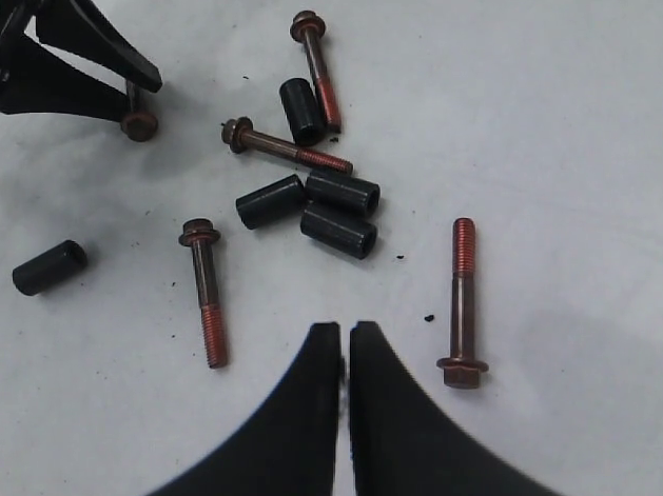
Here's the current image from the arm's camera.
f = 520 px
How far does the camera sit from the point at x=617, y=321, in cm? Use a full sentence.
The point at x=617, y=321 lies at roughly 21.7 centimeters from the camera.
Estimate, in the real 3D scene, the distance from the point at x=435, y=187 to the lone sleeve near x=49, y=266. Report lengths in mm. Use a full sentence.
The distance from the point at x=435, y=187 to the lone sleeve near x=49, y=266 is 209 millimeters.
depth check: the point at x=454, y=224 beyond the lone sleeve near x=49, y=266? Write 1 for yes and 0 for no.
0
